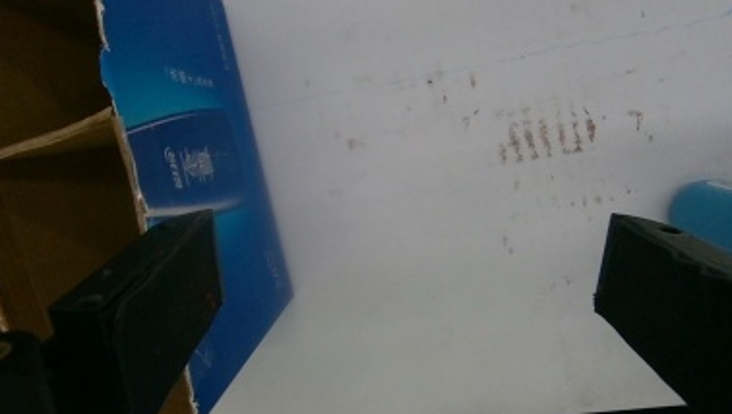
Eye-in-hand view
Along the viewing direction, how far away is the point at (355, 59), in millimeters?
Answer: roughly 319 millimeters
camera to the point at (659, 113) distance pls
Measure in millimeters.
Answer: roughly 306 millimeters
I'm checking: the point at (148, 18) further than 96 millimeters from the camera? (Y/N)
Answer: Y
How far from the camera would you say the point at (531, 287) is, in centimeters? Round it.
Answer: roughly 34 centimeters
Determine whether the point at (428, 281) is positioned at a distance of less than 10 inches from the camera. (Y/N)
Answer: N
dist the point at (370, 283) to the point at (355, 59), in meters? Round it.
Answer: roughly 0.18 meters
